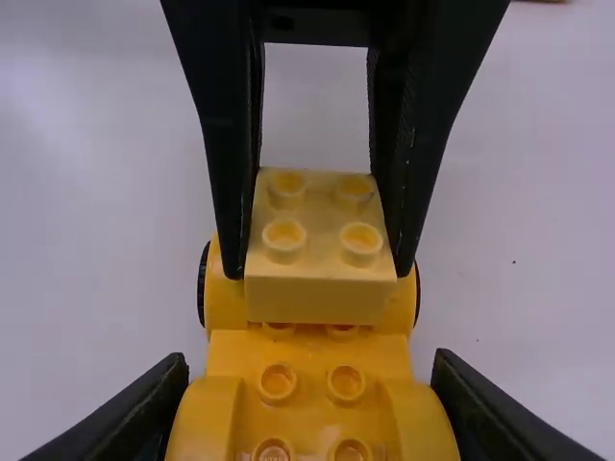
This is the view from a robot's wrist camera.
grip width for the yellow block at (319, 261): 3 cm
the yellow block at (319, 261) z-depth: 8 cm
